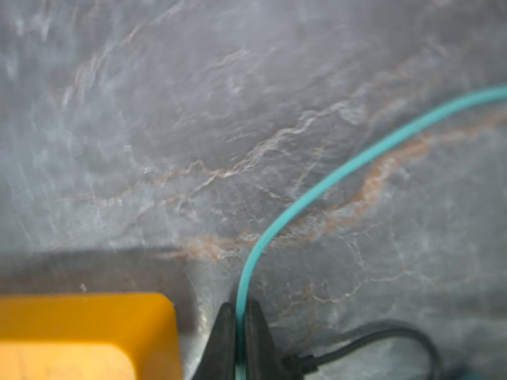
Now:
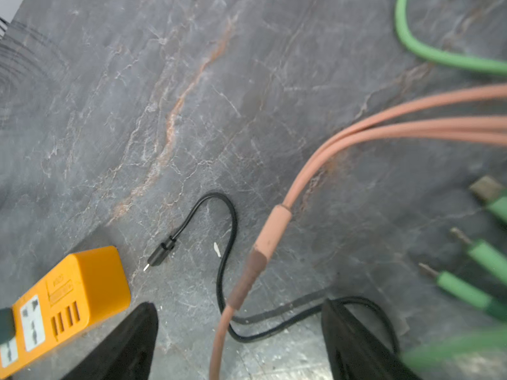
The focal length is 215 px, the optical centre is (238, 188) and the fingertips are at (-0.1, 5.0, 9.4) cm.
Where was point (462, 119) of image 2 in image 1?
out of view
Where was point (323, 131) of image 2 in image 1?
out of view
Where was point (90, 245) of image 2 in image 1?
[105, 268]
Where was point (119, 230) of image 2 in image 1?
[189, 281]
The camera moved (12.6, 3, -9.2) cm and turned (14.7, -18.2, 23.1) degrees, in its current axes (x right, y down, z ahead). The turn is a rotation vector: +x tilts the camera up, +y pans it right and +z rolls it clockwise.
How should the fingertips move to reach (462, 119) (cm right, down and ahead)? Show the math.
Match in image 1: out of view, so can't triangulate
Depth by eye: about 8.4 cm
Right of the camera: about 8.8 cm
Down from the camera: about -2.5 cm
Offset = (right, down, depth) - fingertips = (8.8, -2.5, 8.4) - (-0.1, 5.0, 9.4) = (8.9, -7.5, -1.0) cm
Between the fingers? no
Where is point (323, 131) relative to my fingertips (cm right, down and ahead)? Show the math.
Match in image 1: out of view, so can't triangulate
Depth by eye: about 11.0 cm
Right of the camera: about 4.3 cm
Down from the camera: about -2.7 cm
Offset = (right, down, depth) - fingertips = (4.3, -2.7, 11.0) - (-0.1, 5.0, 9.4) = (4.4, -7.7, 1.6) cm
Between the fingers? no
